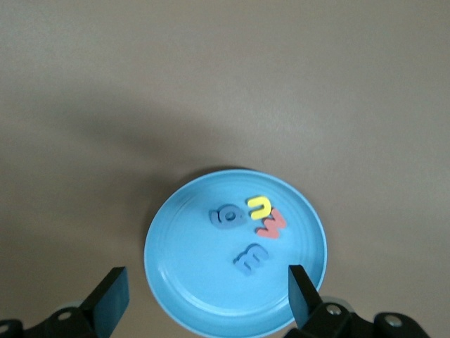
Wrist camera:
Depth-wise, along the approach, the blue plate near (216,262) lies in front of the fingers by one hundred forty-one millimetres.
